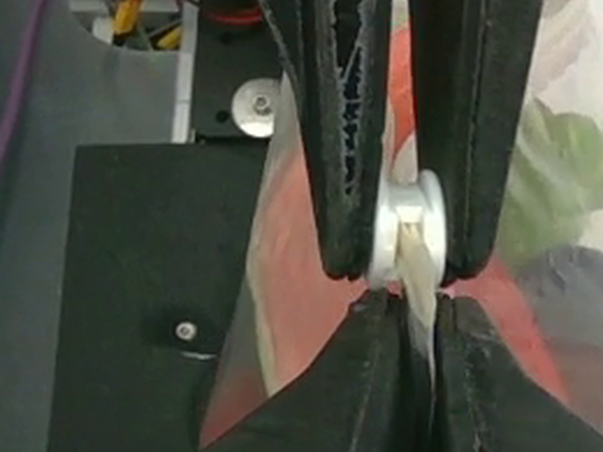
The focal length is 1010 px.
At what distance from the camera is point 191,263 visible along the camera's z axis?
0.46m

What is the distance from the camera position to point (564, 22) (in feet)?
1.52

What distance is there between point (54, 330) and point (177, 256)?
62 millimetres

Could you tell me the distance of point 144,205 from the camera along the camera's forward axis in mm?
472

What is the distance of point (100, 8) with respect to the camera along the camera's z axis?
19.87 inches

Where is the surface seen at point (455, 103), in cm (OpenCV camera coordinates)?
(1.8, -1.5, 11.7)

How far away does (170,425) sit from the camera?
1.453 ft

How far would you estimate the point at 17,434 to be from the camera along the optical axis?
17.84 inches

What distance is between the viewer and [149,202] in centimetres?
47.3

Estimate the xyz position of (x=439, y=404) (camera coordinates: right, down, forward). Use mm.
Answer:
(15, 19, 108)

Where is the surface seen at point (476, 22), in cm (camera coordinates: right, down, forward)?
(2.0, -2.3, 11.3)

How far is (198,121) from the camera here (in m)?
0.48

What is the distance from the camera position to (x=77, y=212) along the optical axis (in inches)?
18.76
